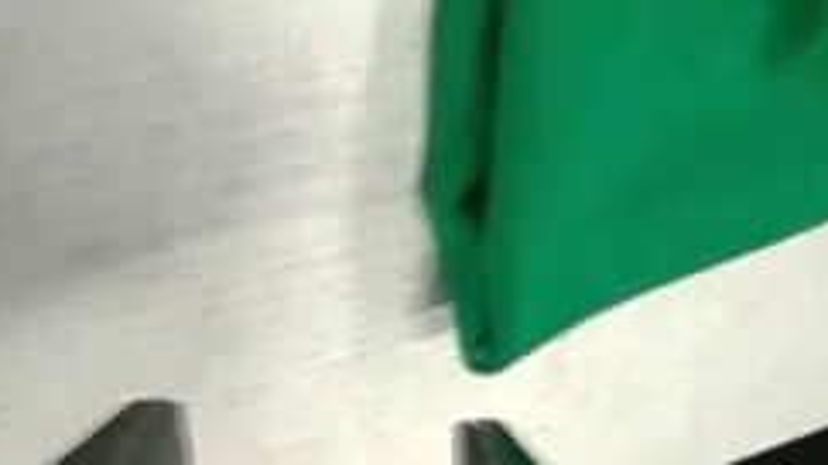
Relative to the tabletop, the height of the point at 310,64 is 0 centimetres.
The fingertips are 4 centimetres off the tabletop.
